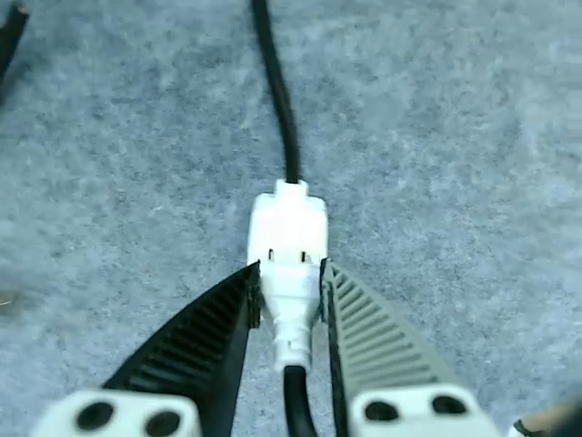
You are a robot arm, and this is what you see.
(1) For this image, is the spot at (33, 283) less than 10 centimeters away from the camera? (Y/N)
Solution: N
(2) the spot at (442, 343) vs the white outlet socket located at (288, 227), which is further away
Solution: the spot at (442, 343)
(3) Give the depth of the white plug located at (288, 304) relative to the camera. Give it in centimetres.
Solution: 12.9 centimeters
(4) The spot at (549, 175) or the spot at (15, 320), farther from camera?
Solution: the spot at (15, 320)
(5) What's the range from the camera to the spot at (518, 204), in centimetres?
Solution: 16.1 centimeters
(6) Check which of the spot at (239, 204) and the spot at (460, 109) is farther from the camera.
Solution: the spot at (239, 204)
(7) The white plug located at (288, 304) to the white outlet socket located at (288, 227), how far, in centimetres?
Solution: 3.0 centimeters
